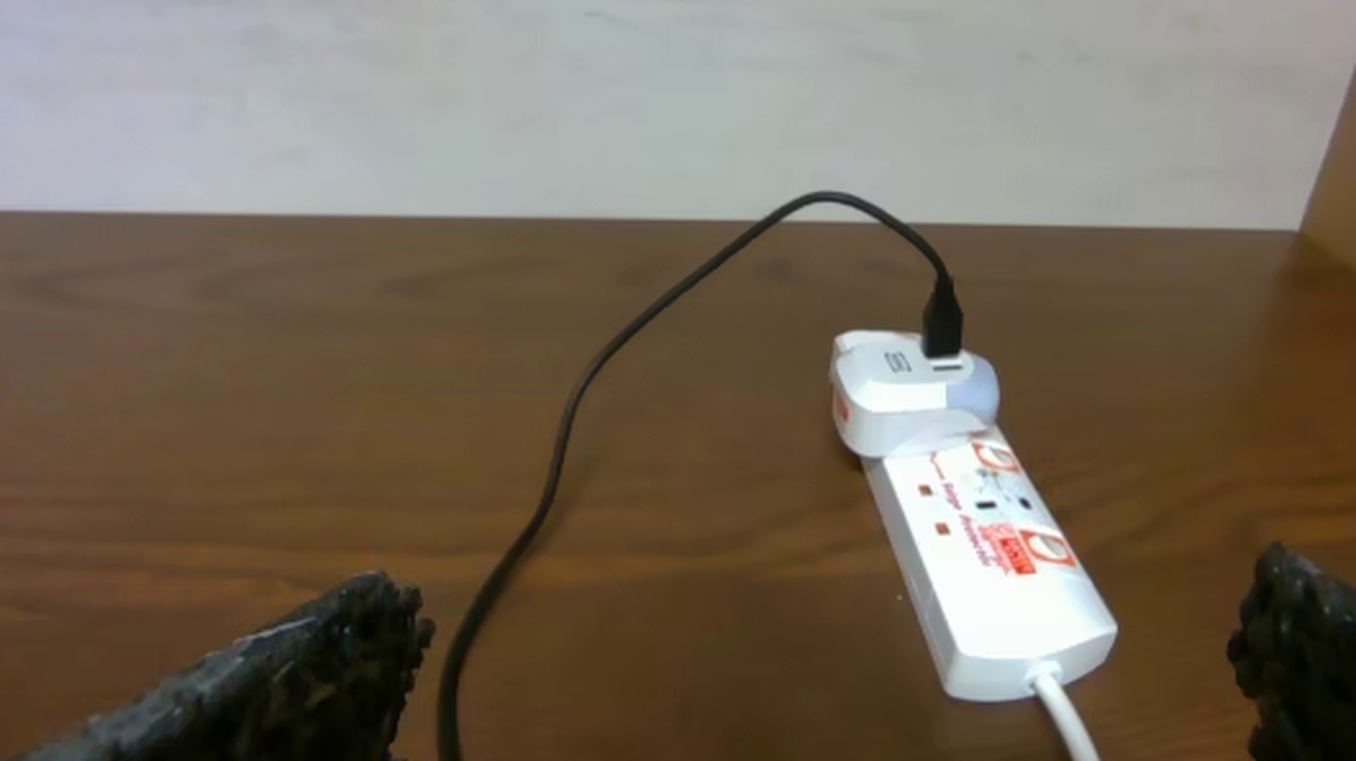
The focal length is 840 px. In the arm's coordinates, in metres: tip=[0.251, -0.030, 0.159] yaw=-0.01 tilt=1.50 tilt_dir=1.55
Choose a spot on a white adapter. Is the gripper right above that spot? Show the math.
White adapter: pixel (901, 383)
Where the gripper would land: below the image
Offset right in the image ≈ 0.048 m
Offset up in the image ≈ 0.233 m
Image right, in the arm's axes = (cos(yaw), sin(yaw)) = (cos(-0.01), sin(-0.01)) = (1.000, -0.010)
Image up, in the arm's axes = (-sin(yaw), cos(yaw)) = (0.010, 1.000)
Move = offset right · image right + offset up · image up = 0.048 · (1.000, -0.010) + 0.233 · (0.010, 1.000) = (0.050, 0.233) m
New position = tip + move = (0.251, -0.030) + (0.050, 0.233) = (0.301, 0.203) m
Length of the move = √(0.050² + 0.233²) = 0.238 m
Lined up (within 0.02 m)? 0.238 ≥ 0.02, so no
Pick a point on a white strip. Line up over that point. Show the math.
White strip: pixel (990, 552)
Where the gripper would land: below the image
Offset right in the image ≈ 0.080 m
Offset up in the image ≈ 0.171 m
Image right, in the arm's axes = (cos(yaw), sin(yaw)) = (cos(-0.01), sin(-0.01)) = (1.000, -0.010)
Image up, in the arm's axes = (-sin(yaw), cos(yaw)) = (0.010, 1.000)
Move = offset right · image right + offset up · image up = 0.080 · (1.000, -0.010) + 0.171 · (0.010, 1.000) = (0.082, 0.170) m
New position = tip + move = (0.251, -0.030) + (0.082, 0.170) = (0.333, 0.140) m
Length of the move = √(0.082² + 0.170²) = 0.189 m
Lined up before the move (within 0.02 m)? 0.189 ≥ 0.02, so no
